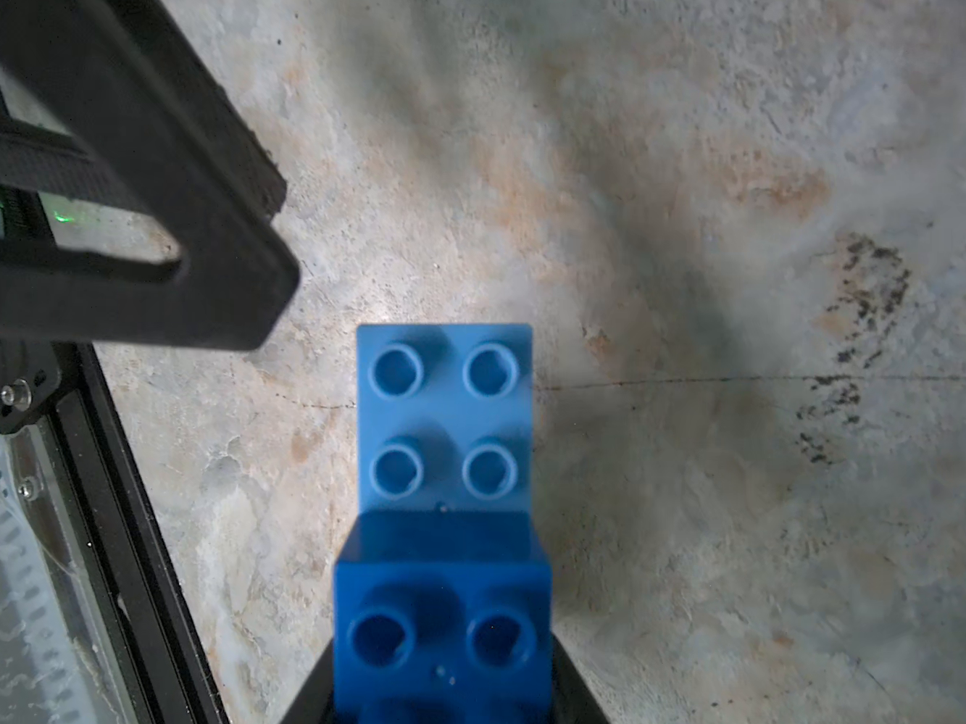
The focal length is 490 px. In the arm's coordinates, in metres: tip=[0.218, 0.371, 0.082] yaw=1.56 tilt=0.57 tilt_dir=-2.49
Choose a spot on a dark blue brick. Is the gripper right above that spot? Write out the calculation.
Dark blue brick: at (443, 651)
Spot straight below the gripper: (431, 660)
Gap right in the picture ≈ 0.010 m
Gap up in the picture ≈ 0.015 m
Picture right, in the arm's axes = (cos(yaw), sin(yaw)) = (cos(1.56), sin(1.56)) = (0.011, 1.000)
Picture up, in the arm's axes = (-sin(yaw), cos(yaw)) = (-1.000, 0.011)
Move = gap right × picture right + gap up × picture up = 0.010 × (0.011, 1.000) + 0.015 × (-1.000, 0.011) = (-0.015, 0.010) m
Target = tip + move = (0.218, 0.371) + (-0.015, 0.010) = (0.203, 0.381) m
Distance to move = √((-0.015)² + 0.010²) = 0.018 m
Lined up (within 0.02 m)? 0.018 < 0.02, so yes
